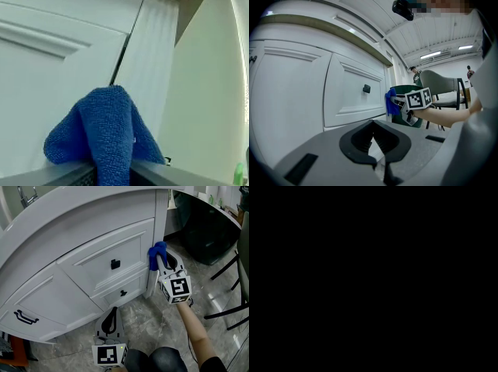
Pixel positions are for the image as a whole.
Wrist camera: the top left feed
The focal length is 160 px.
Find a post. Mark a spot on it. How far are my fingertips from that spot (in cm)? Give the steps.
Where the fingertips would meet: pixel (105, 153), depth ~ 10.7 cm
Post: pixel (152, 56), depth ~ 16.2 cm
Forward = object depth - fingertip depth = 16.2 - 10.7 = 5.5 cm
Right of the fingertips ~ 4.5 cm
Down from the fingertips ~ -7.5 cm
Straight-line distance = sqrt(forward**2 + right**2 + down**2) = sqrt(5.5**2 + 4.5**2 + (-7.5)**2) = 10.3 cm
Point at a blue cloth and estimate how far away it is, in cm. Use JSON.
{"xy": [100, 173], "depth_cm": 8.5}
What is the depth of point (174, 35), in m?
0.180
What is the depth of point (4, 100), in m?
0.133
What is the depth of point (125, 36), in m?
0.171
